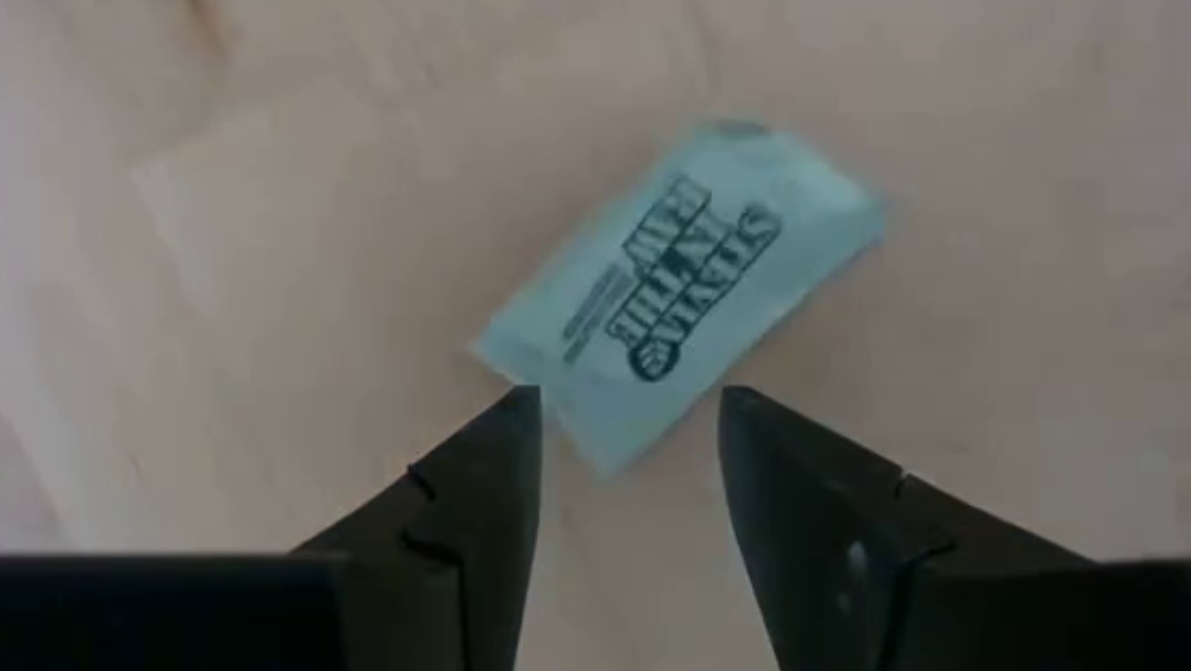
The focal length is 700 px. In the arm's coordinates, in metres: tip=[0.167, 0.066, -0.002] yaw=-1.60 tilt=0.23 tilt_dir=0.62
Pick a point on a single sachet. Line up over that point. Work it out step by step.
Single sachet: at (684, 291)
Spot straight below the gripper: (632, 387)
Gap right in the picture ≈ 0.008 m
Gap up in the picture ≈ 0.017 m
Picture right, in the arm's axes = (cos(yaw), sin(yaw)) = (cos(-1.60), sin(-1.60)) = (-0.029, -1.000)
Picture up, in the arm's axes = (-sin(yaw), cos(yaw)) = (1.000, -0.029)
Move = gap right · picture right + gap up · picture up = 0.008 · (-0.029, -1.000) + 0.017 · (1.000, -0.029) = (0.017, -0.008) m
Goal = tip + move = (0.167, 0.066) + (0.017, -0.008) = (0.184, 0.058) m
Distance to move = √(0.017² + (-0.008)²) = 0.019 m
Lined up before the move (within 0.02 m)? 0.019 < 0.02, so yes
